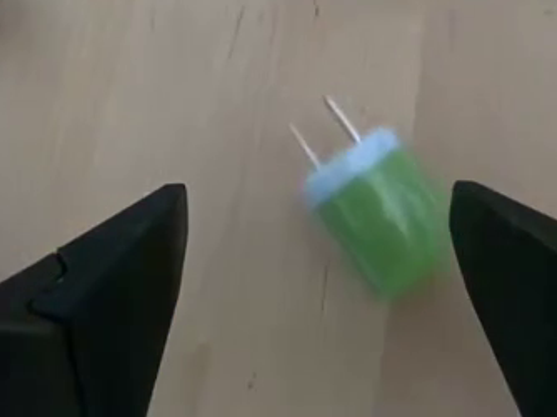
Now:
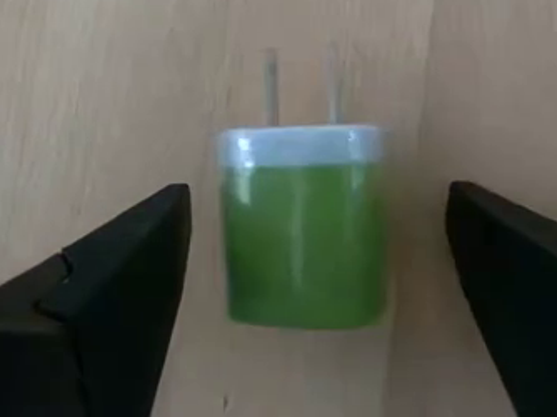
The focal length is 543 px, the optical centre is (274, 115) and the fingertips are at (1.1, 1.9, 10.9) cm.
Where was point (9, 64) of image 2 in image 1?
[80, 106]
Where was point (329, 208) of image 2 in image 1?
[369, 208]
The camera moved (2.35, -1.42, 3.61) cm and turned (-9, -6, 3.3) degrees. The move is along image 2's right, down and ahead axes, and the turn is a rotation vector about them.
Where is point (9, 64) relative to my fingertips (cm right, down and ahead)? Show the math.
Same point in image 1: (80, 106)
Lens distortion: small
Without the rotation = (80, 106) rotated by (9, 6, -3.3) degrees = (137, 31)
Parallax in x = 137 - 9 = 128 px
Pixels from centre = 137 - 274 = -137 px
Depth = (focal length * move right - pixels from centre * move ahead) / parallax = (543 * 2.35 - (-137) * 3.61) / 128 = (1276.05 - (-494.57)) / 128 = 1770.62 / 128 = 13.8 cm
Right of the camera = (x - centre x) * depth / focal length = (9 - 274) * 13.8 / 543 = -6.7 cm
Down from the camera = (y - centre y) * depth / focal length = (64 - 115) * 13.8 / 543 = -1.3 cm
From the fingertips = (right, down, depth) - fingertips = (-6.7, -1.3, 13.8) - (1.1, 1.9, 10.9) = (-7.8, -3.2, 2.9) cm
Is that point where the fingertips would close? no
